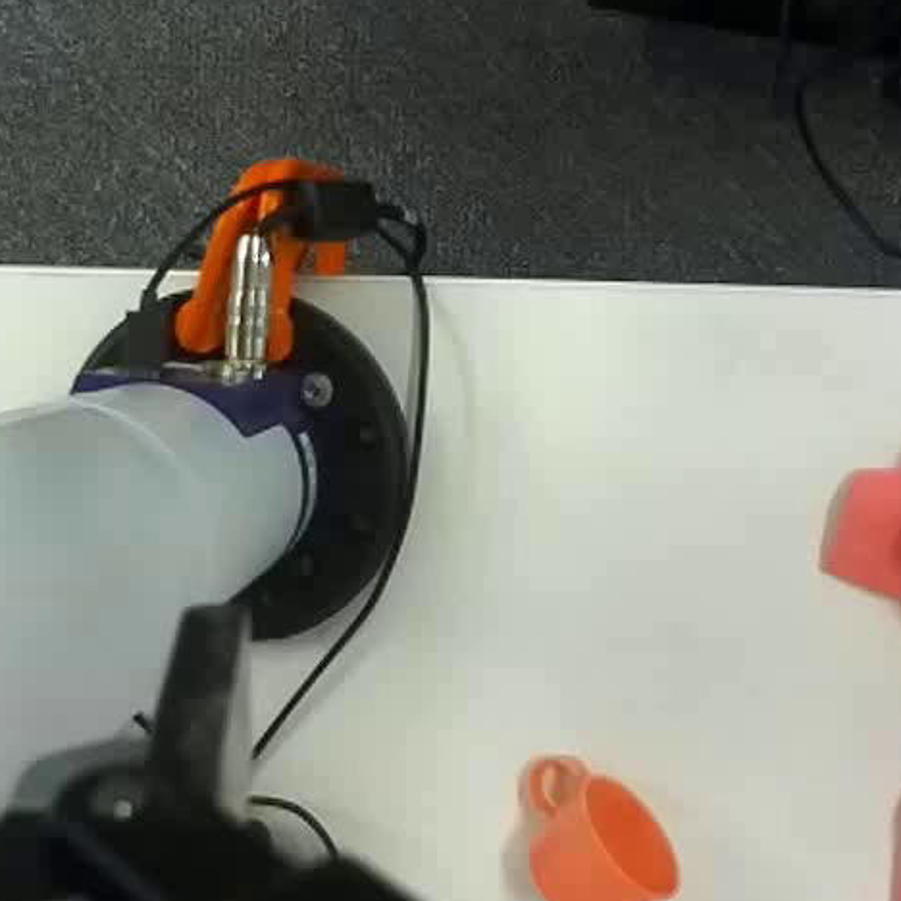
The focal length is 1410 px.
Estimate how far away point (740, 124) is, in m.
1.303
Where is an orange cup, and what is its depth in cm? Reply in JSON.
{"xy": [605, 865], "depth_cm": 58.2}
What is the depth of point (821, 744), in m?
0.606
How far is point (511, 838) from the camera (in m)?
0.642
